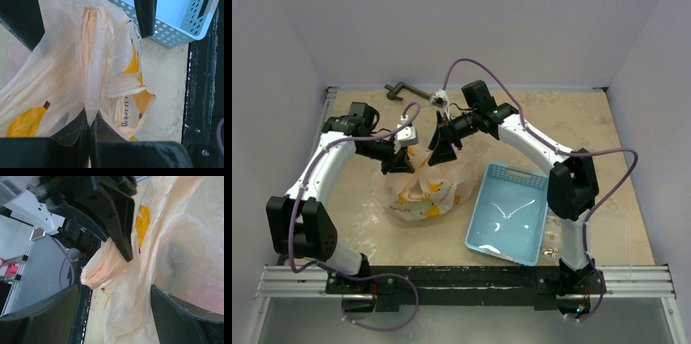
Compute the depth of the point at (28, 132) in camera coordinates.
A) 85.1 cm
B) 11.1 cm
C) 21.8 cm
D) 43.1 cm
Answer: B)
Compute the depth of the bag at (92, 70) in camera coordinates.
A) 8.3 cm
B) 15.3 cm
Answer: A)
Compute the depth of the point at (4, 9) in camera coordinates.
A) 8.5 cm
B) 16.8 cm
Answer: A)
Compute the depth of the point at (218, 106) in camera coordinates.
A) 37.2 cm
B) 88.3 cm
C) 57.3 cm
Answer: A)
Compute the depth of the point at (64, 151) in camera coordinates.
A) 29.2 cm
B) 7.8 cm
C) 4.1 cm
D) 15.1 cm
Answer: C)
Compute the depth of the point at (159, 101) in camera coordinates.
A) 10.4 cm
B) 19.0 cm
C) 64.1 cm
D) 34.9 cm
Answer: D)
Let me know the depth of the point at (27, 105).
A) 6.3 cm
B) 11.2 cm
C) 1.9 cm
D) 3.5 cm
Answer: B)
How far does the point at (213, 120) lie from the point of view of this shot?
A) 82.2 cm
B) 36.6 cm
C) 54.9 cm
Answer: B)
